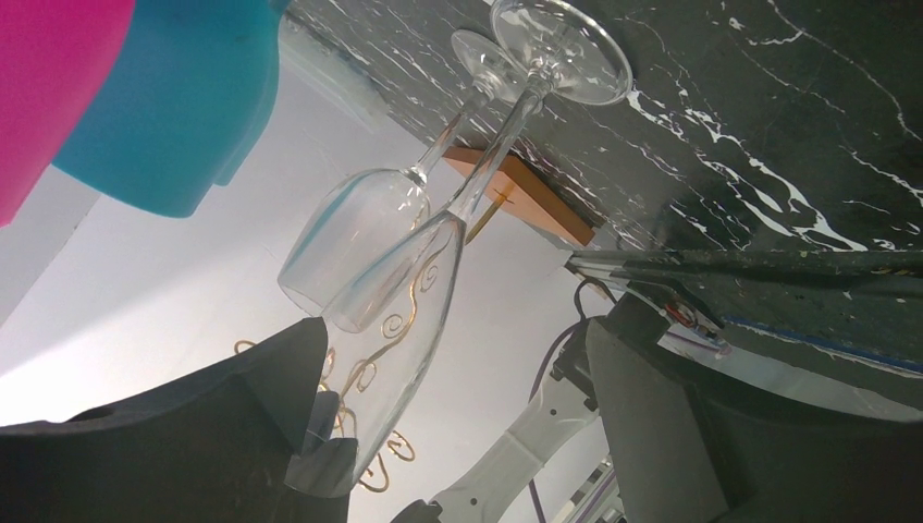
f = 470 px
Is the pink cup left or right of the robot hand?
left
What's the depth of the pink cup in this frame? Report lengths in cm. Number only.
10.5
